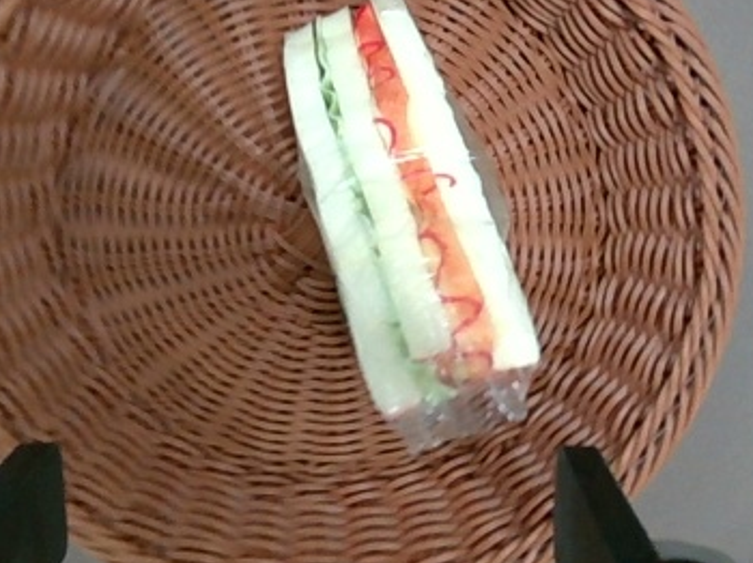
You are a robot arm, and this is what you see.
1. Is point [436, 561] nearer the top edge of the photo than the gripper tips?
no
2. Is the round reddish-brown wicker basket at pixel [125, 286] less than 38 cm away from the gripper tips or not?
yes
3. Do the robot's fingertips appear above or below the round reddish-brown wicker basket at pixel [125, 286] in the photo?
below
